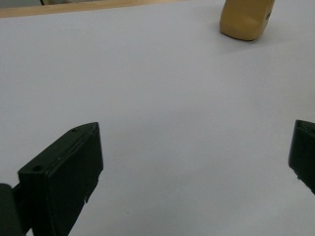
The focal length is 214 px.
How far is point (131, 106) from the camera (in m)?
0.21
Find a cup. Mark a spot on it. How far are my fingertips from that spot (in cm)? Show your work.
Where the fingertips would meet: pixel (192, 130), depth ≈ 11.2 cm
Cup: pixel (247, 20), depth ≈ 28.8 cm
Ahead = object depth − fingertip depth = 28.8 − 11.2 = 17.6 cm
Right of the fingertips ≈ 9.1 cm
Down from the fingertips ≈ -13.9 cm
Straight-line distance = √(ahead² + right² + down²) = √(17.6² + 9.1² + (-13.9)²) = 24.2 cm
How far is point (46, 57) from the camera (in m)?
0.26
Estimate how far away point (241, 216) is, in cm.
14.5
